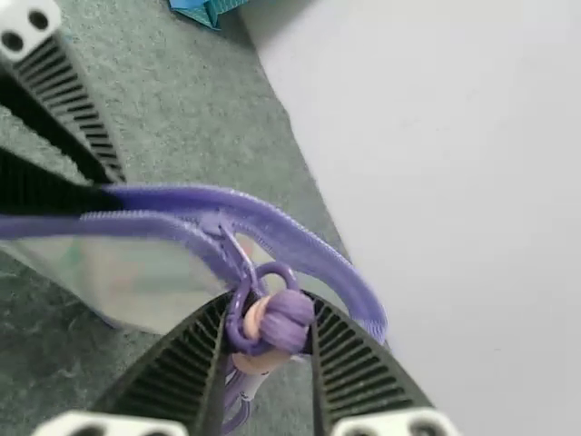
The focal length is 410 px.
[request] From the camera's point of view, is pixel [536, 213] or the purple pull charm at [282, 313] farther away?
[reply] pixel [536, 213]
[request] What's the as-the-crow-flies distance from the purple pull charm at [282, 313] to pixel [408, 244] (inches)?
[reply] around 17.7 inches
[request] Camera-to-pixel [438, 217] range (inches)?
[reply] around 19.9 inches
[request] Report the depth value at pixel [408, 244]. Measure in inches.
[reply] around 21.0 inches
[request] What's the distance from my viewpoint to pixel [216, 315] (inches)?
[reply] around 4.5 inches
